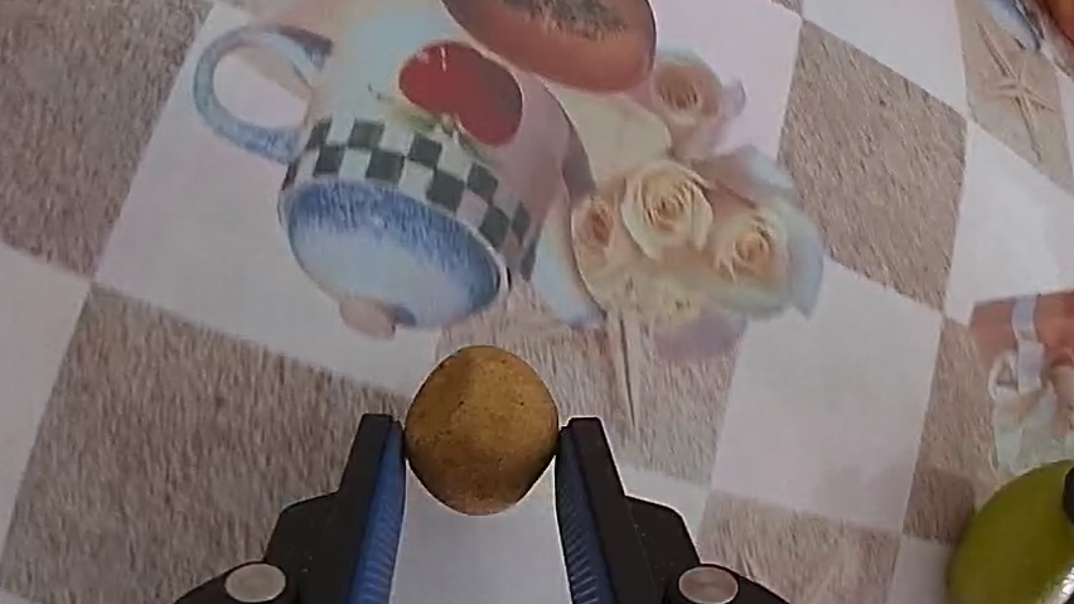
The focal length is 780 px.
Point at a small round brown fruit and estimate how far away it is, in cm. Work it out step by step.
Pixel: (482, 424)
Edge pixels: (432, 495), (529, 366)
Apparent size = √((529 − 432)² + (495 − 366)²) = 161 px
Actual size ≈ 2.5 cm
Distance from the camera = focal length × actual size ÷ apparent size = 780 × 2.5 ÷ 161 = 12.1 cm
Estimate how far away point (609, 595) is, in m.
0.076
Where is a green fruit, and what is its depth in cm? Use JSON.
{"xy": [1021, 560], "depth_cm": 14.9}
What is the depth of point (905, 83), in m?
0.194
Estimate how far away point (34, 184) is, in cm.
13.1
